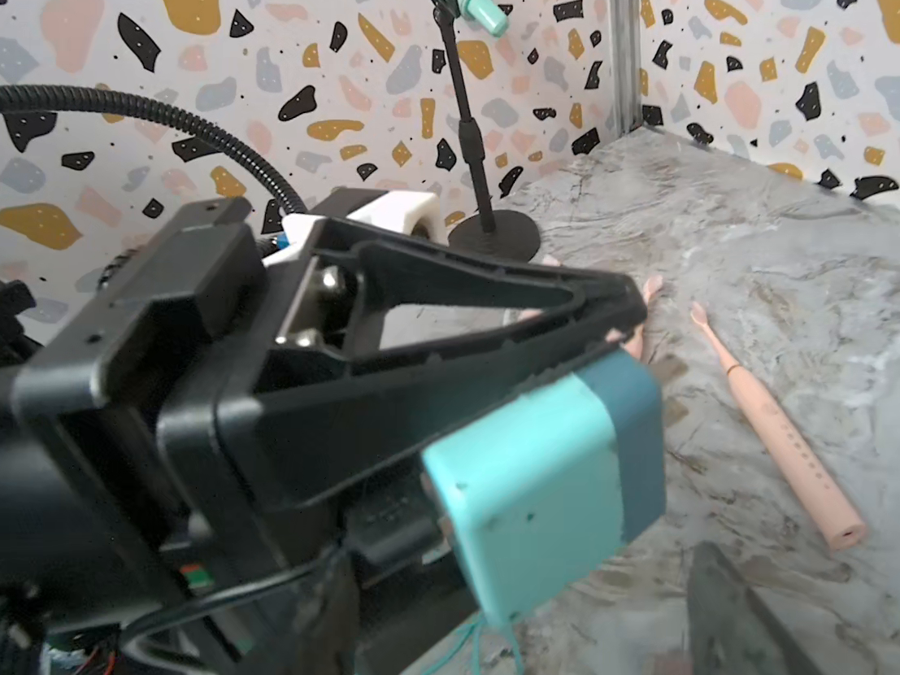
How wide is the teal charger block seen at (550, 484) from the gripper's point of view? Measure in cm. 4.2
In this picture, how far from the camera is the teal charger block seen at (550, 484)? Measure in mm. 92
